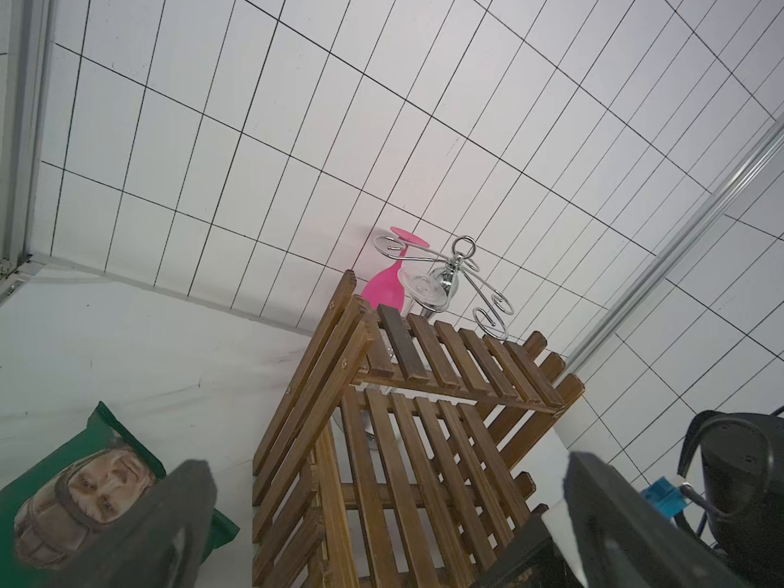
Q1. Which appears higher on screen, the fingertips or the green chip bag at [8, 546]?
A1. the fingertips

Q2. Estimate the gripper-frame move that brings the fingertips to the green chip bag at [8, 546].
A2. 27.0 cm left, 21.2 cm down and 9.1 cm forward

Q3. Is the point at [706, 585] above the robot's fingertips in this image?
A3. nope

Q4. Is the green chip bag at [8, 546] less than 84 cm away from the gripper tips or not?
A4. yep

